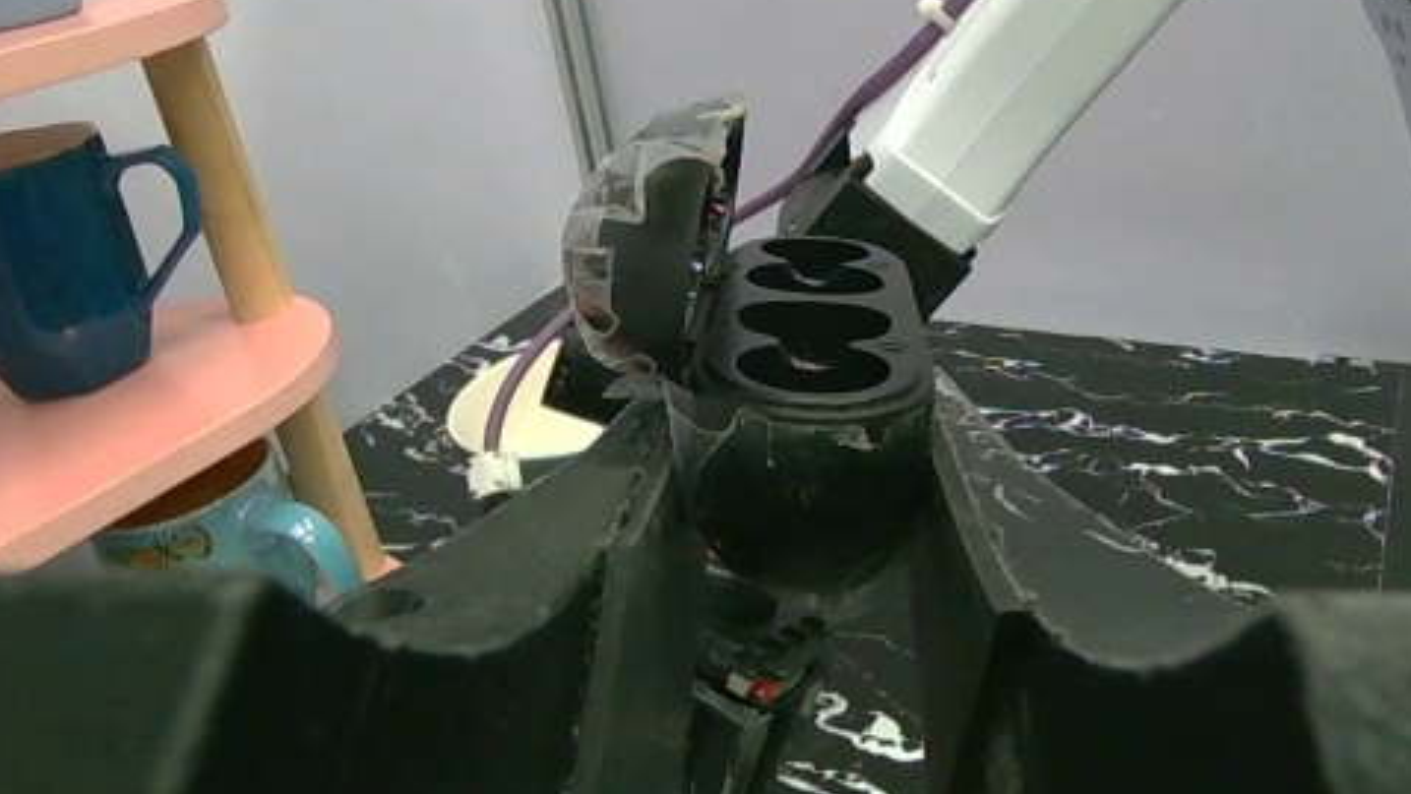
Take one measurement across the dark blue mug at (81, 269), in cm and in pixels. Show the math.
Physical size ≈ 11.6 cm
Edge pixels: (14, 134), (132, 369)
Apparent size = √((132 - 14)² + (369 - 134)²) = 263 px
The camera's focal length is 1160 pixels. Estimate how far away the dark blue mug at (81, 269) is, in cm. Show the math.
Depth = focal length × physical size / apparent size = 1160 × 11.6 / 263 = 51.2 cm
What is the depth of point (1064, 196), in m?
0.892
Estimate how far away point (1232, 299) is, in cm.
86.6
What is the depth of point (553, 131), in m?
1.048
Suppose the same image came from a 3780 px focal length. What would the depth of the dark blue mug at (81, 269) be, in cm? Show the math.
Depth = focal length × physical size / apparent size = 3780 × 11.6 / 263 = 166.7 cm
